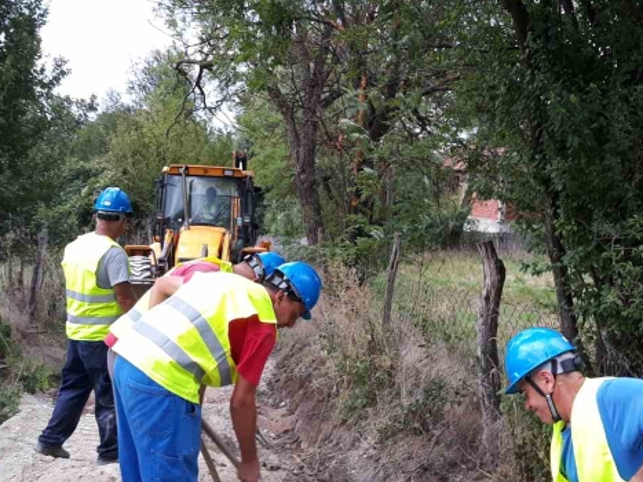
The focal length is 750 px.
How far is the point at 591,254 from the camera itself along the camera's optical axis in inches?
166

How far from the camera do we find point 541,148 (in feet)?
14.5

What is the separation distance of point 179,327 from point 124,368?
0.35 metres

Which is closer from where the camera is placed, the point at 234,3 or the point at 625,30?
the point at 625,30

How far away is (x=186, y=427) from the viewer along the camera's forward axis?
11.6 feet

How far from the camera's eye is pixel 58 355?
1120 cm

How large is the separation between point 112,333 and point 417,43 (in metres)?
2.54

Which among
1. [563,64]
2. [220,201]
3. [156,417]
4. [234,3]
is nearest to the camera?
[156,417]

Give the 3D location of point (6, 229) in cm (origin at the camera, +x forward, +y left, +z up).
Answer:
(1228, 492, 16)

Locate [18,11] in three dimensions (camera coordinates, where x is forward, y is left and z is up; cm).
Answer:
(1281, 481, 363)

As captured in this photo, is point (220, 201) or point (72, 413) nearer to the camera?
point (72, 413)

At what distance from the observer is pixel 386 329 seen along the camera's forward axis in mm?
7138

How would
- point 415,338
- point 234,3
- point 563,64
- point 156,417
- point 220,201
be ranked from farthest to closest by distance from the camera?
point 220,201 → point 415,338 → point 234,3 → point 563,64 → point 156,417

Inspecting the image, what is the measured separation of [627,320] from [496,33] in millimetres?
1844

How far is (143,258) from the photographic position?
35.4ft

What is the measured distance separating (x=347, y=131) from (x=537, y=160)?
23.0ft

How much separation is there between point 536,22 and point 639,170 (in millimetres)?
1021

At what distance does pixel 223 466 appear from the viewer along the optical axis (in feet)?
19.6

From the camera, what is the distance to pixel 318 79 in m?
12.7

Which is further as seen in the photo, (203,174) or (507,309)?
(203,174)

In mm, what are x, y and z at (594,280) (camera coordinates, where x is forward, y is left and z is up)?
(4290, -1592, -227)

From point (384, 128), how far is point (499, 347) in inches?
311

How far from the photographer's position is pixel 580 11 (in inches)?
171
